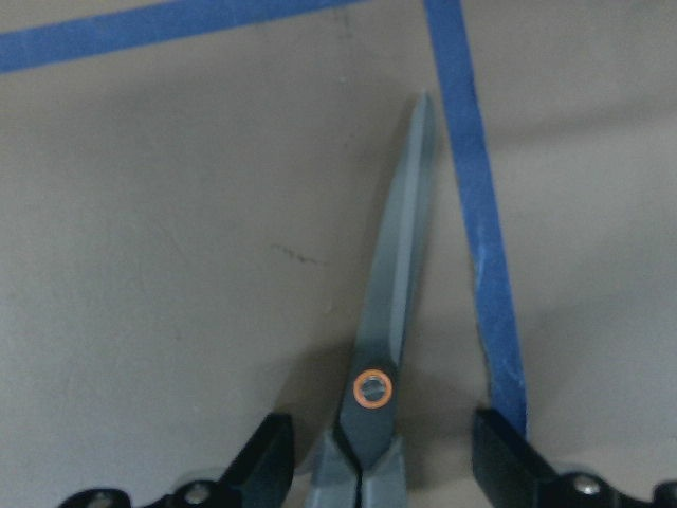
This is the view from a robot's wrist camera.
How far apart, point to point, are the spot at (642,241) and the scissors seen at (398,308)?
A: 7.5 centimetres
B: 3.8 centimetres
A
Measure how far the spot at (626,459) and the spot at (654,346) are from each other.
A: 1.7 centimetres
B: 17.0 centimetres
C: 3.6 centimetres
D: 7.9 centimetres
C
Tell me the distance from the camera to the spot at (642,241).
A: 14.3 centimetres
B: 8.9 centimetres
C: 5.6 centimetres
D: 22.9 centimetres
A
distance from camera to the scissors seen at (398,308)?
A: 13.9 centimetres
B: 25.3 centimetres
A
